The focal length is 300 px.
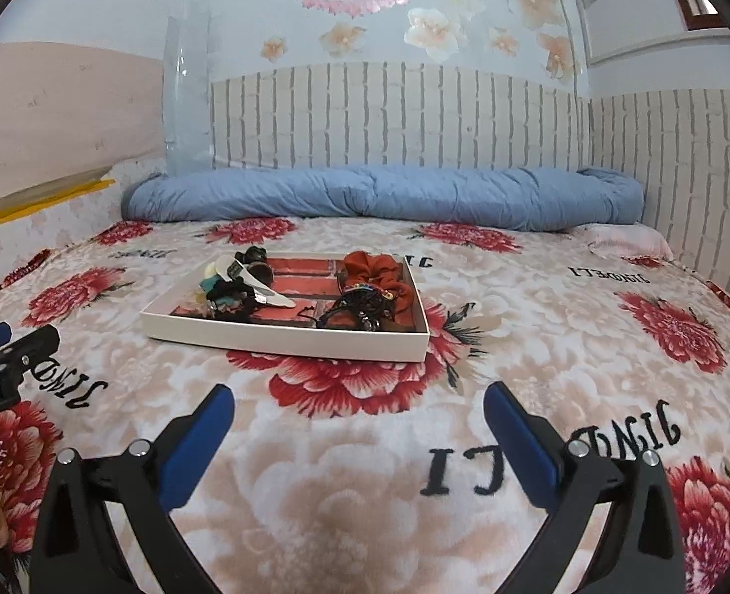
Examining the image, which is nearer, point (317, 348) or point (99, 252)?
point (317, 348)

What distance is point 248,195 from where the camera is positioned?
0.876m

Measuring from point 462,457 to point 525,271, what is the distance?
1.430 ft

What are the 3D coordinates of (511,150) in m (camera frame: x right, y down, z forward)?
(0.658, -0.649, 1.128)

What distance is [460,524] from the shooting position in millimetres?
142

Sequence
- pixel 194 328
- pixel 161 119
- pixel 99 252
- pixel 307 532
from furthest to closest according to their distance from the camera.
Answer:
pixel 161 119 > pixel 99 252 > pixel 194 328 > pixel 307 532

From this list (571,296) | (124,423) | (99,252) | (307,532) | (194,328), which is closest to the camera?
(307,532)

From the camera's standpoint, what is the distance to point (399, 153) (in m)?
1.190

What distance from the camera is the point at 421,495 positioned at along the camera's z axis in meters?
0.166

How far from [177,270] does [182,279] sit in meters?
0.157

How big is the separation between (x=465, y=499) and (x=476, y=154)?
51.91 inches

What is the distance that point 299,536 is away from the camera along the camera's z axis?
13.6 cm

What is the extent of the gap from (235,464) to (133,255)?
0.674m

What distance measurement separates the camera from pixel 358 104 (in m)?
1.103

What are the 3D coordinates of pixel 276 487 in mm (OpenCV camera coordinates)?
(-58, 127, 169)

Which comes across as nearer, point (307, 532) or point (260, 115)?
point (307, 532)

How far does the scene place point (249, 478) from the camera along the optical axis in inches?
6.75

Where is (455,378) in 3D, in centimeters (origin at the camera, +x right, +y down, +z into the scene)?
(8.8, 8.0, 28.0)

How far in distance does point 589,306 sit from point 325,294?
424mm

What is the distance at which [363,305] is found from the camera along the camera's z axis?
0.345 meters

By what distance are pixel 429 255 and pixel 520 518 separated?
0.513 meters

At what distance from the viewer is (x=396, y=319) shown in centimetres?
37.0
